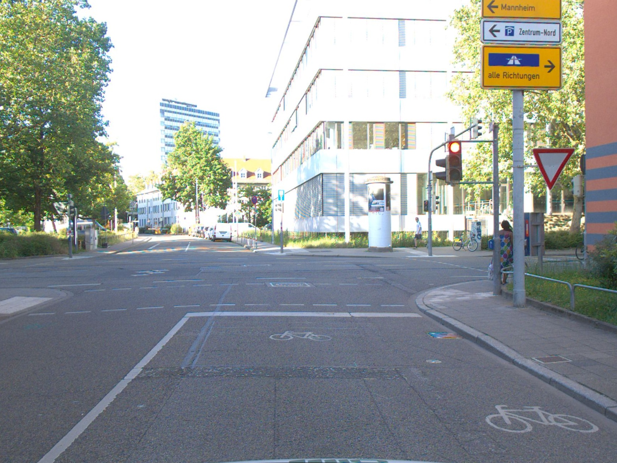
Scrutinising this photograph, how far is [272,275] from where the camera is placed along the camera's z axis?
19.2 m

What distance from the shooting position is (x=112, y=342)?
28.8 feet

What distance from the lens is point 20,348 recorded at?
8728 mm

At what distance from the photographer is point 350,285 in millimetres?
16551

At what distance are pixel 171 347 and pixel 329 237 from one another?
33690 millimetres

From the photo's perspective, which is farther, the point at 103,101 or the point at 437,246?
the point at 437,246

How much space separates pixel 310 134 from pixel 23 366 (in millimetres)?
46939

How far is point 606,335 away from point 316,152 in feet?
141

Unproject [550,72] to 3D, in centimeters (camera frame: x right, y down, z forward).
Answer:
(435, -272, 1121)

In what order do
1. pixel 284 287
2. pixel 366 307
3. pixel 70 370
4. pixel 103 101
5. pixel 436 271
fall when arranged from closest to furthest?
pixel 70 370
pixel 366 307
pixel 284 287
pixel 436 271
pixel 103 101

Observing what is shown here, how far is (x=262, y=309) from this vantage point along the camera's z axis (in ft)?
38.4

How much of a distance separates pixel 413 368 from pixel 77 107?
2934cm

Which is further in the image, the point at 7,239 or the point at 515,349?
the point at 7,239

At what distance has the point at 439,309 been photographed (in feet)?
38.6

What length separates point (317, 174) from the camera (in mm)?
48139

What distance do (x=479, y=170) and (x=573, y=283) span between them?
26.7m

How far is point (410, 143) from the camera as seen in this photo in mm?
48076

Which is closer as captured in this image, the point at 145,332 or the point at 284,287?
the point at 145,332

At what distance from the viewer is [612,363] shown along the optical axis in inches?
273

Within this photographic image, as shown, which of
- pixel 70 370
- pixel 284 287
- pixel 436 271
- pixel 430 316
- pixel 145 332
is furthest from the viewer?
pixel 436 271

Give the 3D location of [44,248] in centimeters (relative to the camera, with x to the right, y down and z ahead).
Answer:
(-1512, 95, 3564)

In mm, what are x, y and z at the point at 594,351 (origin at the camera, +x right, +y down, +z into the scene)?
(3498, 1399, 7655)

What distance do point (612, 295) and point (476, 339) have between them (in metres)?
2.66
